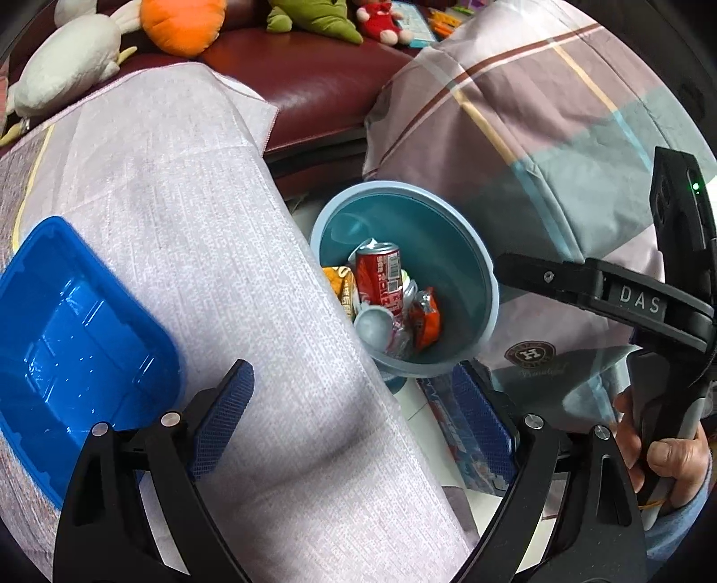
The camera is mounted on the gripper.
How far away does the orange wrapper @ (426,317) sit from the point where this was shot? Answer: 14.2 inches.
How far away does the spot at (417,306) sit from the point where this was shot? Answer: 15.0 inches.
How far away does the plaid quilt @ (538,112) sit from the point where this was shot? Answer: 9.4 inches.
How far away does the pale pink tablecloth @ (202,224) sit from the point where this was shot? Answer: 6.6 inches.
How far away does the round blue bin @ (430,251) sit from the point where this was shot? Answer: 15.6 inches.
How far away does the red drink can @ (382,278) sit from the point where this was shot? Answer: 13.7 inches.
